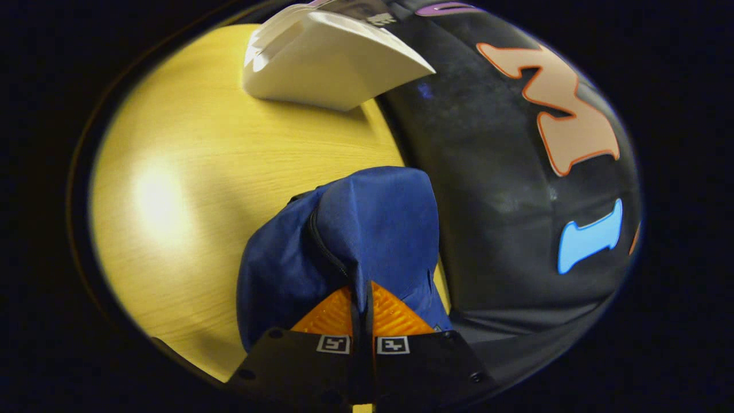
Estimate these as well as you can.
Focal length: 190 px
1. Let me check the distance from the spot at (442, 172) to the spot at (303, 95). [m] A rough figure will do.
roughly 0.36 m
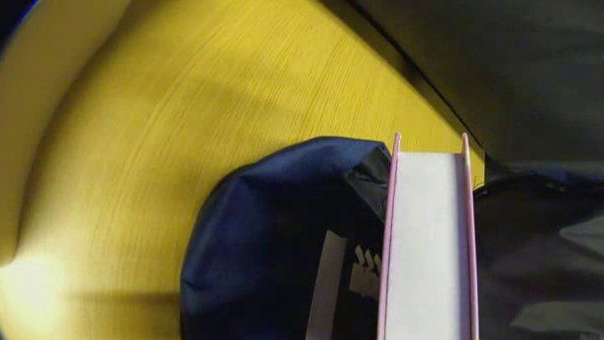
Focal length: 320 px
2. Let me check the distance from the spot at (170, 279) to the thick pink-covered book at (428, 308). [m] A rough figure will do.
roughly 0.25 m
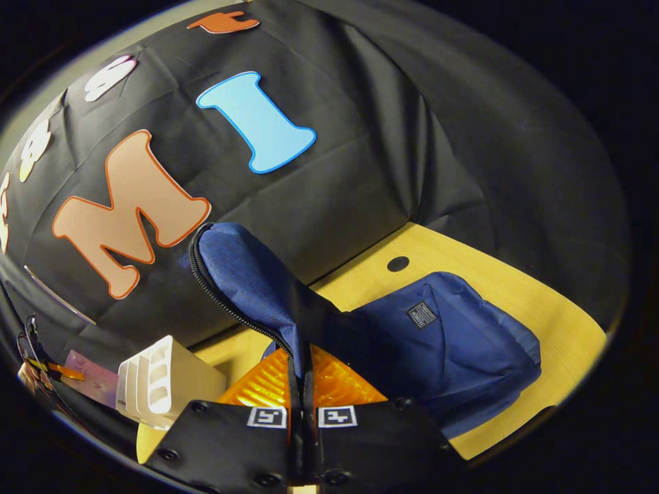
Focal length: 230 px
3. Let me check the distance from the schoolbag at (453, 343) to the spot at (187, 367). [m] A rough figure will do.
roughly 0.50 m
